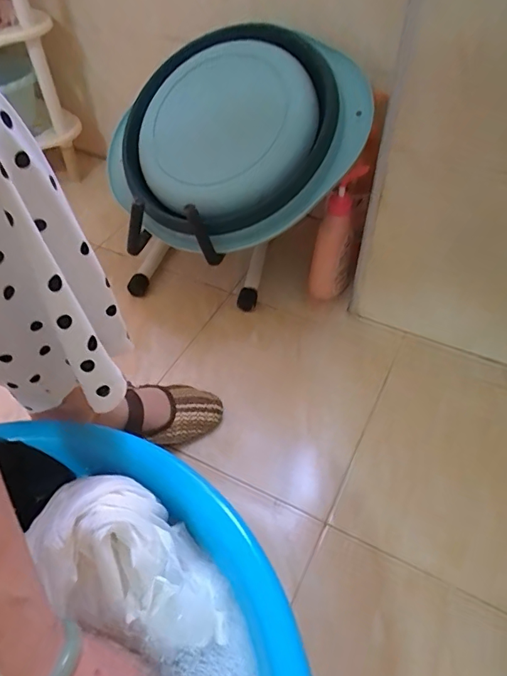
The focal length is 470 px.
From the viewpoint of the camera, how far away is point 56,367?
460mm

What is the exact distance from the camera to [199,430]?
24.53 inches

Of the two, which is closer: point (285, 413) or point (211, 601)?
point (211, 601)

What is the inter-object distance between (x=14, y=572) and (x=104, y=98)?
1.011m

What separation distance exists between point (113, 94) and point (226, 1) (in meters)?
0.335

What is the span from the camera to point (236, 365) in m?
0.719

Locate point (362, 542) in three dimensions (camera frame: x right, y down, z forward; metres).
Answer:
(0.126, 0.237, 0.539)

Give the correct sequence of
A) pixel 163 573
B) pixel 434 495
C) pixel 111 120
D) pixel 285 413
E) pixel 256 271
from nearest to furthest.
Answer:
pixel 163 573
pixel 434 495
pixel 285 413
pixel 256 271
pixel 111 120

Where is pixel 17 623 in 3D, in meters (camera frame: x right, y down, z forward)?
(-0.153, 0.186, 0.303)

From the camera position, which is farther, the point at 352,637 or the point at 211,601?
the point at 352,637

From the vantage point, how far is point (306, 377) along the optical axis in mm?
704

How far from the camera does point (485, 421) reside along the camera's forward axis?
0.632m

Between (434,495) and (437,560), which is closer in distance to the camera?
(437,560)

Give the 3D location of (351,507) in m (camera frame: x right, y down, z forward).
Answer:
(0.120, 0.206, 0.569)

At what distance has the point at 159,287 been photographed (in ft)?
2.787

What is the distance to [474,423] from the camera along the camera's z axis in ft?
2.062

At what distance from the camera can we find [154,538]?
36.7 cm

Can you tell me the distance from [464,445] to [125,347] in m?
0.447

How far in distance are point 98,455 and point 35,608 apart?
0.477 feet

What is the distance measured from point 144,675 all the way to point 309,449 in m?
0.327

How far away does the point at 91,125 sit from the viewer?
1087mm

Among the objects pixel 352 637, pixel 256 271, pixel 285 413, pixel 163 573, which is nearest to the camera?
pixel 163 573

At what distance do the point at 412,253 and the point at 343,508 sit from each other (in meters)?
0.460
